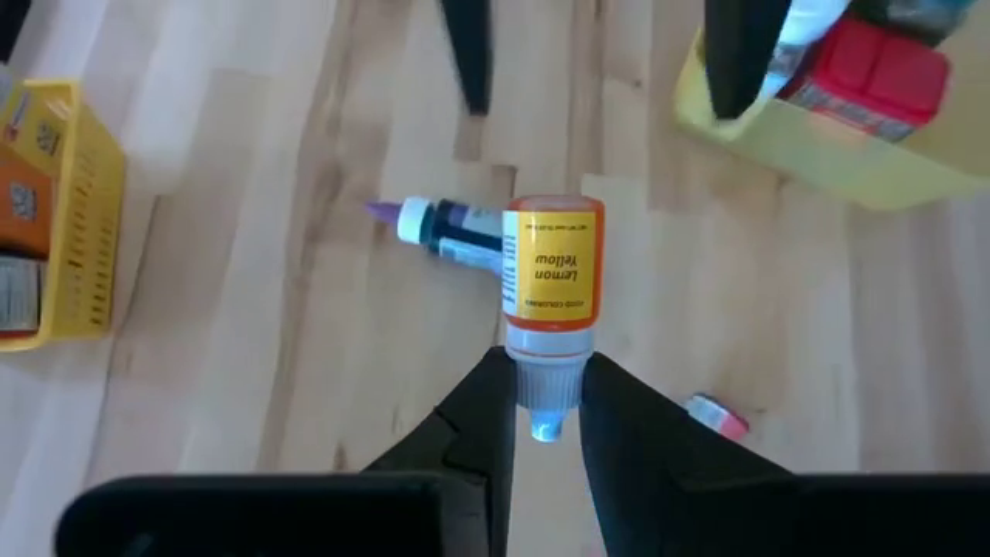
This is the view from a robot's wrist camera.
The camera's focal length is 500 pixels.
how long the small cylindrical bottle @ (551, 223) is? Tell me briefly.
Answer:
About 4.8 centimetres.
